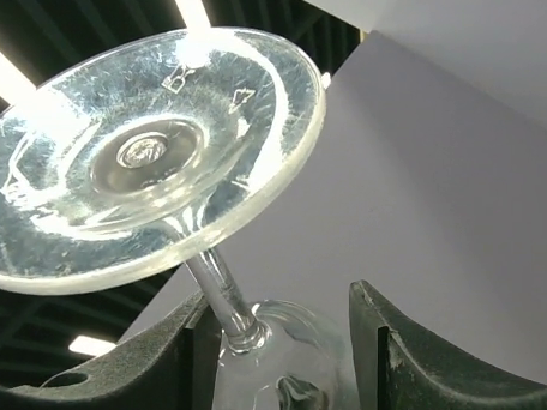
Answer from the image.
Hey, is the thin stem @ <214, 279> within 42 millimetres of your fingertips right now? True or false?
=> true
